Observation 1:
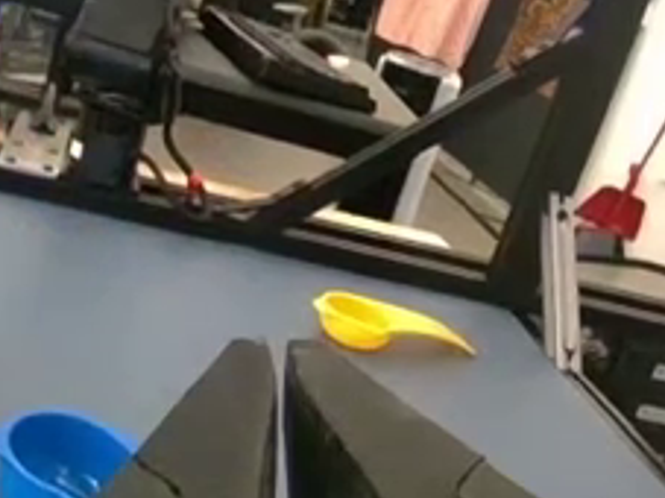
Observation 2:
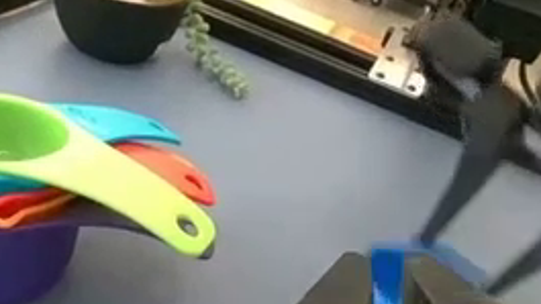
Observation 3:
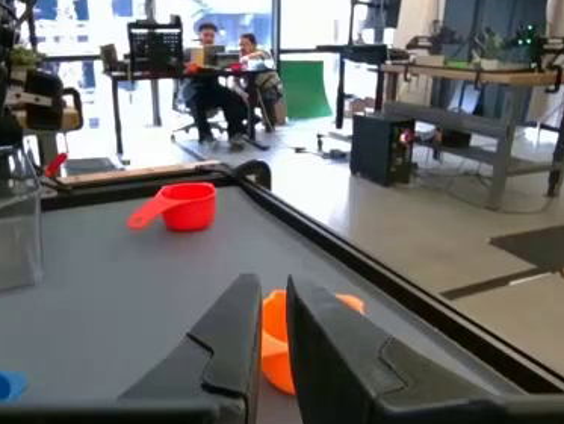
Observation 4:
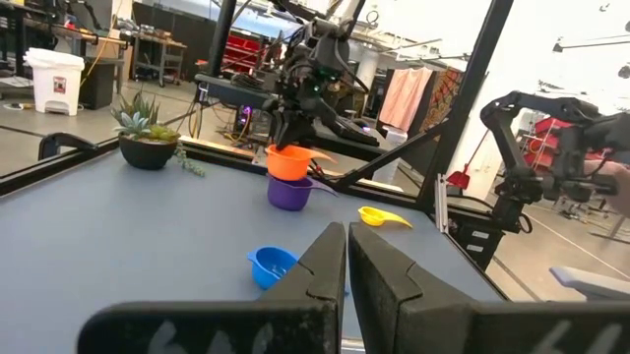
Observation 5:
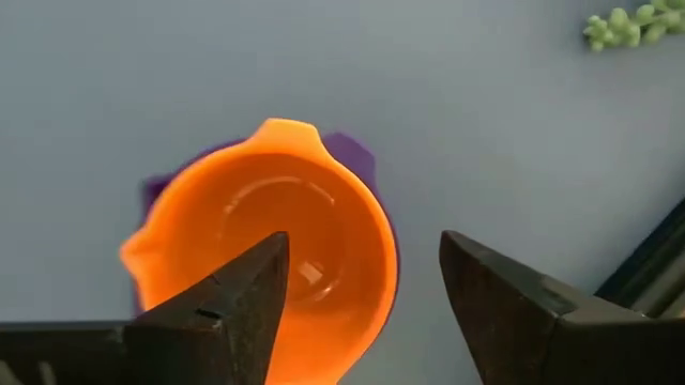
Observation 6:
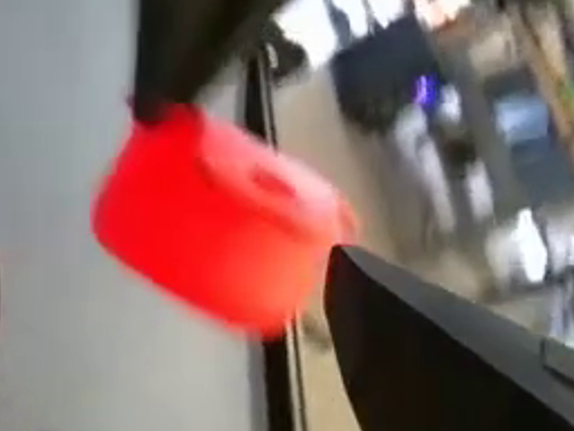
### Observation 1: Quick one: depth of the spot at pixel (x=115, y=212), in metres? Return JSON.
{"answer_m": 0.744}

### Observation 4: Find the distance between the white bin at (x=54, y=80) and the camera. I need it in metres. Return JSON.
{"answer_m": 3.338}

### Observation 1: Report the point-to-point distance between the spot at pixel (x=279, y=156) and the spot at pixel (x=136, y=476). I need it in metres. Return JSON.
{"answer_m": 1.010}

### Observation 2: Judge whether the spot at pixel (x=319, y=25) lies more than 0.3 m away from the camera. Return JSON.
{"answer": true}

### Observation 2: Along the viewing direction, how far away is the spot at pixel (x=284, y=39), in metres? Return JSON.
{"answer_m": 0.624}

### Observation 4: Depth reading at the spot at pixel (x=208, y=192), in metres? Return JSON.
{"answer_m": 0.586}

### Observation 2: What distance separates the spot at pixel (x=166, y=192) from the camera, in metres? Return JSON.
{"answer_m": 0.284}

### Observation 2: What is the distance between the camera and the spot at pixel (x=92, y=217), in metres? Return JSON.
{"answer_m": 0.282}

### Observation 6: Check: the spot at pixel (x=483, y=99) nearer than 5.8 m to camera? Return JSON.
{"answer": true}

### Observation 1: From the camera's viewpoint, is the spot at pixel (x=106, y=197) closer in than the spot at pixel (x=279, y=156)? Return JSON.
{"answer": true}

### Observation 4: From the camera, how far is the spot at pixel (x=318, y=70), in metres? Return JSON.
{"answer_m": 0.565}

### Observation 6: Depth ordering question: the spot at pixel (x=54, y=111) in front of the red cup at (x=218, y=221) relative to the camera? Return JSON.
{"answer": false}

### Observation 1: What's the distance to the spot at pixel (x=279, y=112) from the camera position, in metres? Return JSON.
{"answer_m": 1.134}

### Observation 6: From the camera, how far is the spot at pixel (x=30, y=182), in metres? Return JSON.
{"answer_m": 0.354}

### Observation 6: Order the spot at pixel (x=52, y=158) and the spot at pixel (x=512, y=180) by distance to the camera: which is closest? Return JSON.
{"answer": "spot at pixel (x=52, y=158)"}

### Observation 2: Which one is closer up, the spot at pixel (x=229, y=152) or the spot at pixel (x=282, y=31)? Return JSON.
{"answer": "spot at pixel (x=229, y=152)"}

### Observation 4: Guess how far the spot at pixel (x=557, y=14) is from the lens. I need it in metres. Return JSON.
{"answer_m": 3.797}

